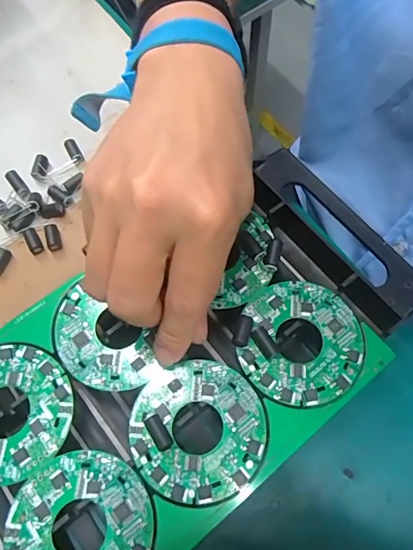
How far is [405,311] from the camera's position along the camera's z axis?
0.269 meters

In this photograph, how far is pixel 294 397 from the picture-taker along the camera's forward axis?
23.4 cm

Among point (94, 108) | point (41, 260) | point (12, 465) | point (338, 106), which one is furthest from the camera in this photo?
point (338, 106)

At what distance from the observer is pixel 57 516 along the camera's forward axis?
0.214m

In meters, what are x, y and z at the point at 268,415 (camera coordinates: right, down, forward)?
(0.032, 0.072, 0.231)

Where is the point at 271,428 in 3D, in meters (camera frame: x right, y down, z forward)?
(0.033, 0.078, 0.228)

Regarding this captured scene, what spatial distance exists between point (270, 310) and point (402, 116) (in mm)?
162

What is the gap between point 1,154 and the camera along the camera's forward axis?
1.096 ft

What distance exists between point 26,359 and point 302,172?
0.679 feet

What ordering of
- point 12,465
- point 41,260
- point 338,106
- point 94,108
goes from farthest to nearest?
point 338,106 → point 41,260 → point 94,108 → point 12,465

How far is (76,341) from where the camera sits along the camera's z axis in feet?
0.804

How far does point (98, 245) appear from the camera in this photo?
0.203m

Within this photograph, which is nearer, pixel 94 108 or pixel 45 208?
pixel 94 108

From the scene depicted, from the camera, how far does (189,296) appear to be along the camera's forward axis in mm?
204

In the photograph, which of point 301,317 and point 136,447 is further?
point 301,317

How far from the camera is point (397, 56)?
274mm

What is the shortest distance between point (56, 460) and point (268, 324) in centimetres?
13.0

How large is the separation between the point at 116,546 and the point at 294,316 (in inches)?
5.69

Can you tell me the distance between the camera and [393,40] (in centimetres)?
27.2

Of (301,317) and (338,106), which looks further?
(338,106)

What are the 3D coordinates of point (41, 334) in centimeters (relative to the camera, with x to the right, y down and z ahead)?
(-9.0, 3.3, 24.6)

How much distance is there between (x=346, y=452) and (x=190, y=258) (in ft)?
0.502

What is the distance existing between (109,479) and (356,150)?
0.283 metres
